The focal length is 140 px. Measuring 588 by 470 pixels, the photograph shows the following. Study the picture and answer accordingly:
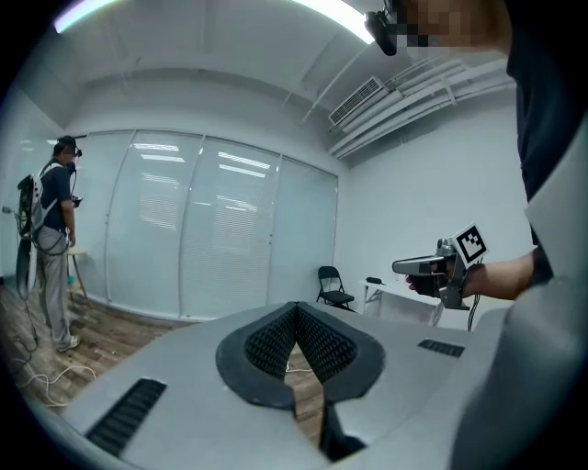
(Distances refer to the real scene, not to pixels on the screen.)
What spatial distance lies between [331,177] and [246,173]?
1.47 metres

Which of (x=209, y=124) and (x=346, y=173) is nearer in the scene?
(x=209, y=124)

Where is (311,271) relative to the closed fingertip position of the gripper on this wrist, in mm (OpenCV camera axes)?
(259, 534, 2010)

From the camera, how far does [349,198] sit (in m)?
2.44

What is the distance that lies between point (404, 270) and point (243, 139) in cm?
227.9

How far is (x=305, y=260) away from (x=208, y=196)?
1607 mm

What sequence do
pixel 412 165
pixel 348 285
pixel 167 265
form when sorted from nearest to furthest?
pixel 167 265 → pixel 412 165 → pixel 348 285

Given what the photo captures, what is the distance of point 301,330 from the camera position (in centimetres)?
9.6

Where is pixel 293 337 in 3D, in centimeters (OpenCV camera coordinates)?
(-0.1, 8.4, 9.7)

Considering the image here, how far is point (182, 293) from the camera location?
1.34 m

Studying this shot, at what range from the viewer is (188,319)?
131.9 centimetres

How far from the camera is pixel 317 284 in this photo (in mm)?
2157

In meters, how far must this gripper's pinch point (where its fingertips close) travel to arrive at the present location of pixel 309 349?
0.04

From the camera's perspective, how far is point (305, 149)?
2.15m

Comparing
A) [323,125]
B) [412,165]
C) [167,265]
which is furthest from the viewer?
[323,125]

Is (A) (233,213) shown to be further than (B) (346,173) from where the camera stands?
No

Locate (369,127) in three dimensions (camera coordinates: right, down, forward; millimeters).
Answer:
(1081, -1548, 1564)

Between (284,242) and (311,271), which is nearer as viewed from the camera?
(284,242)

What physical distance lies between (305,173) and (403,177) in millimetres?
1470

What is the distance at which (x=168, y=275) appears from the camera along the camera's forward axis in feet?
4.22

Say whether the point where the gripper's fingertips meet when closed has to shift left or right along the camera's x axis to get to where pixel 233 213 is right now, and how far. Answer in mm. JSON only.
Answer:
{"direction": "left", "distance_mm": 782}

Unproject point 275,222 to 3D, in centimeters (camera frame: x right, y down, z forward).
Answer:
(-27.3, -15.7, 189.8)

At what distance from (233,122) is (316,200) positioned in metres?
1.78

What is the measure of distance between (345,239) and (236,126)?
2546 millimetres

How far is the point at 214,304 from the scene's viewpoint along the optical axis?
1.50m

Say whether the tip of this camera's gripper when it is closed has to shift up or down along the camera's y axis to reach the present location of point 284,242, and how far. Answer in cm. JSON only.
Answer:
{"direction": "down", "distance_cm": 7.2}

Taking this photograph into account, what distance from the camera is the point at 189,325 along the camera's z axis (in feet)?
4.11
